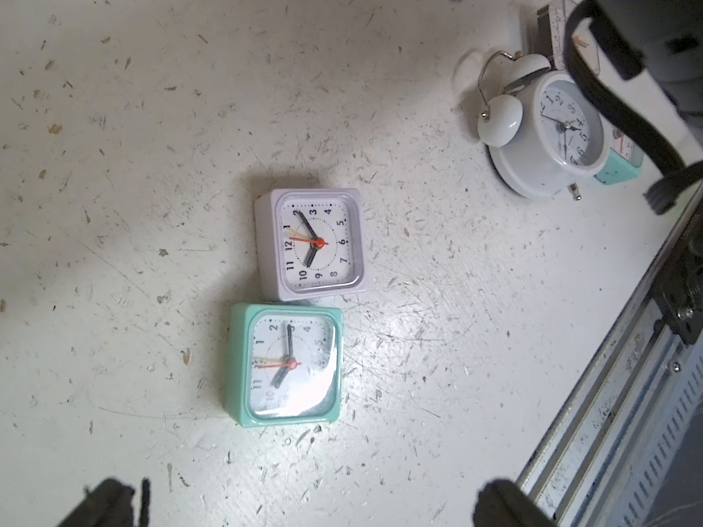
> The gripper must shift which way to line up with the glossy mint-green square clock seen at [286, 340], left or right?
I'm going with left.
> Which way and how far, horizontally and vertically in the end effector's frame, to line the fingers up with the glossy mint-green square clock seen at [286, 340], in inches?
To line the gripper up with the glossy mint-green square clock seen at [286, 340] in its own frame, it should move 0.5 inches left and 2.3 inches down.
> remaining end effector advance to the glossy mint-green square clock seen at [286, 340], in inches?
The glossy mint-green square clock seen at [286, 340] is 5.1 inches ahead.
